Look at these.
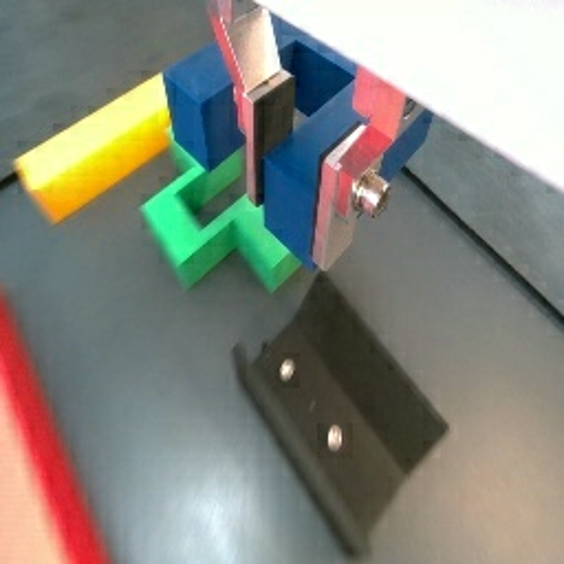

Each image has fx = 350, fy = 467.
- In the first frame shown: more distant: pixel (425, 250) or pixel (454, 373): Pixel (425, 250)
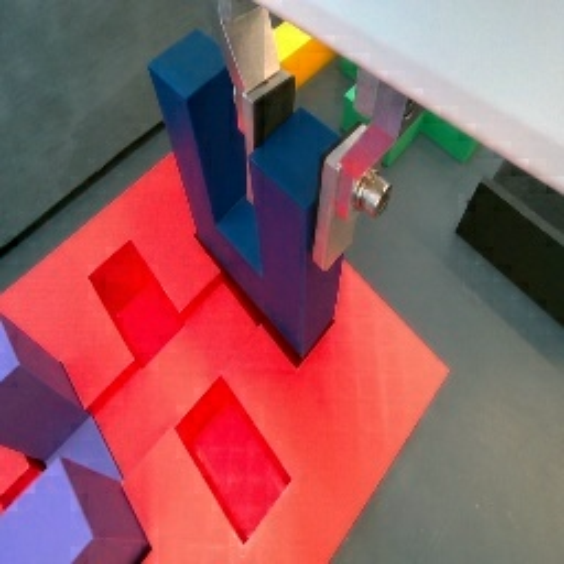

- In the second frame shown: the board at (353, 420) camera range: 7.6 in
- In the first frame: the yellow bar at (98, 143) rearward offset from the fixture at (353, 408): 2.4 in
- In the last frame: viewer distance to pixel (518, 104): 2.3 in
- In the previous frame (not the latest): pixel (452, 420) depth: 10.2 in
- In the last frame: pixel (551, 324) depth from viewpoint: 10.5 in
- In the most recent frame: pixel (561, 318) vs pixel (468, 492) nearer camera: Pixel (468, 492)
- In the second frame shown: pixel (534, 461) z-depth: 9.0 in
